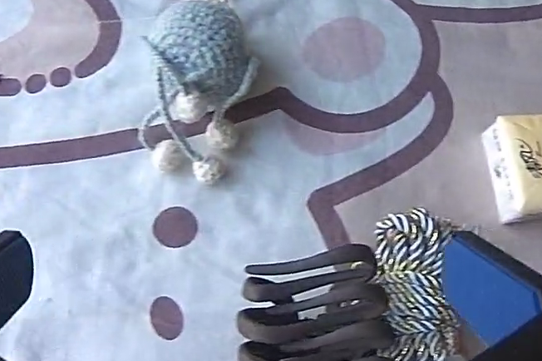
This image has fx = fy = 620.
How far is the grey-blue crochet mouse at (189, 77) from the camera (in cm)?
29.4
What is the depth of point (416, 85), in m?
0.342
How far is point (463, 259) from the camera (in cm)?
12.3
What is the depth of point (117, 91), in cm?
32.6
